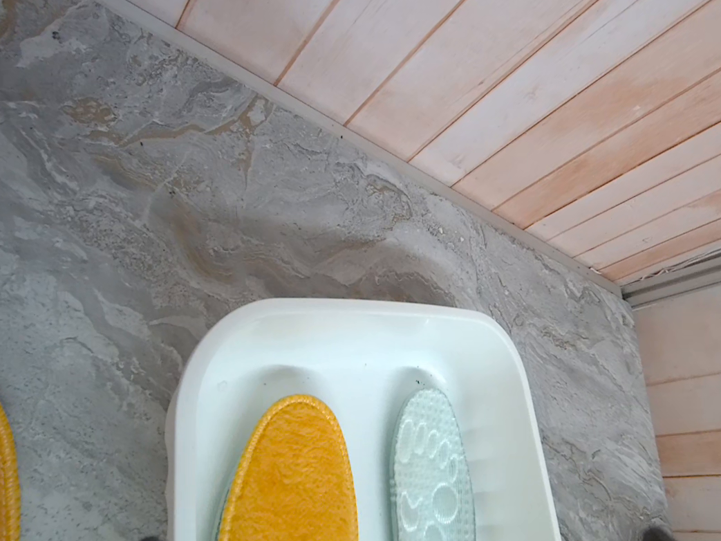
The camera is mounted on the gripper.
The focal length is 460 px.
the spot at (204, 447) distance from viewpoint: 24.0 cm
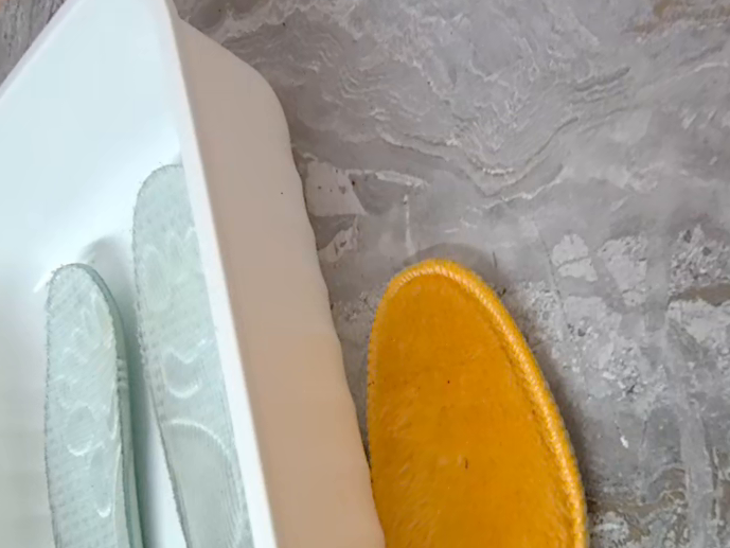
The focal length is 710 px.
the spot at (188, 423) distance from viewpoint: 30.9 cm
